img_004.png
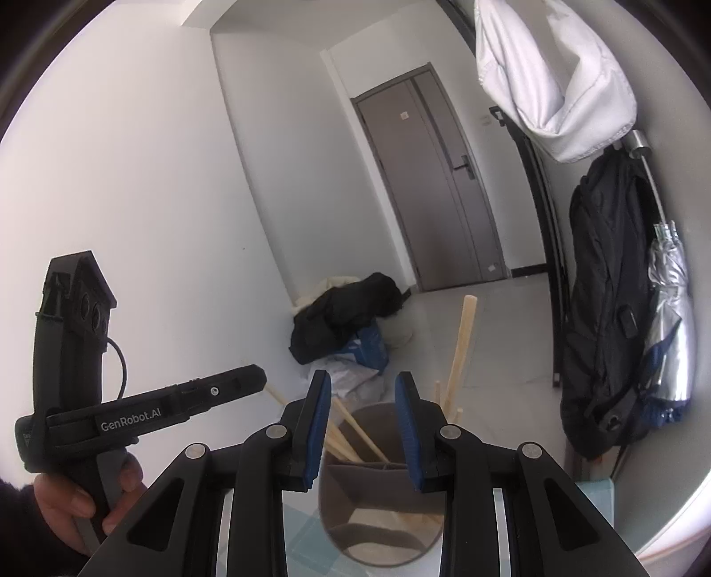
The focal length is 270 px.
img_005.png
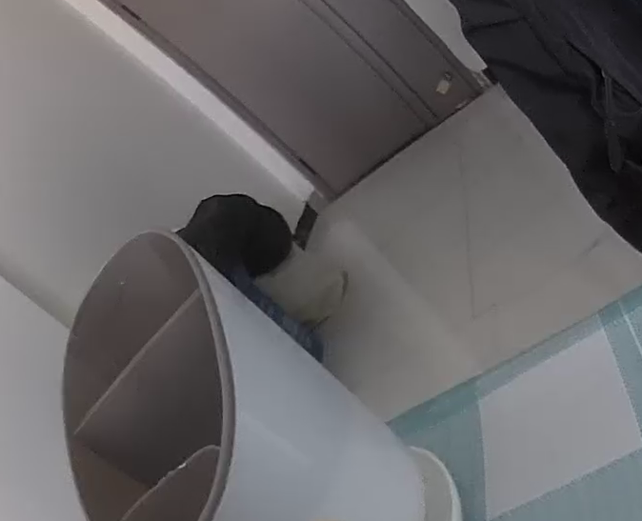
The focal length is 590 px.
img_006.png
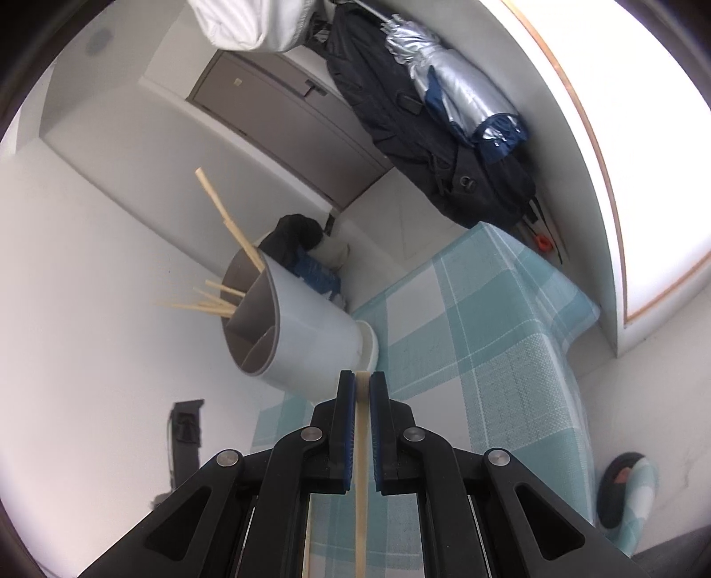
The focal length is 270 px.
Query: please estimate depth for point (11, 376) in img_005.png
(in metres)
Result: Approximately 1.13 meters.
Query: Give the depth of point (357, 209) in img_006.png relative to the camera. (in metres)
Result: Roughly 2.20 meters.
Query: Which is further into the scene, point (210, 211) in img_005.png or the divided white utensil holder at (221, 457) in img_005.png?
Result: It would be point (210, 211) in img_005.png.
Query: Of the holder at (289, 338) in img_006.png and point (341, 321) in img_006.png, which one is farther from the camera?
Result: It would be point (341, 321) in img_006.png.
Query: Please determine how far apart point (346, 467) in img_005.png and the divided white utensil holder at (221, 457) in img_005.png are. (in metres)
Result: They're about 0.05 meters apart.
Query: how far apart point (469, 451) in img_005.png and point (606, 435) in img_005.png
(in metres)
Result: They're about 0.07 meters apart.
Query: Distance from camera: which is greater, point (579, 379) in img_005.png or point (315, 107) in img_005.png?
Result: That's point (315, 107) in img_005.png.
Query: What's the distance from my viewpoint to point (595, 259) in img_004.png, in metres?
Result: Estimated at 0.22 meters.
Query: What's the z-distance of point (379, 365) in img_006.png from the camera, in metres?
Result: Maybe 0.28 meters.
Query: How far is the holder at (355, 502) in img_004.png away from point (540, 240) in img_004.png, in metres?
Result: Estimated: 2.31 meters.
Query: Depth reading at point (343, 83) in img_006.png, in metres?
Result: The camera is 0.27 meters from point (343, 83) in img_006.png.
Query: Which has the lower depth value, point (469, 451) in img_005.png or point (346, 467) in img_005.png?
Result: Should be point (346, 467) in img_005.png.
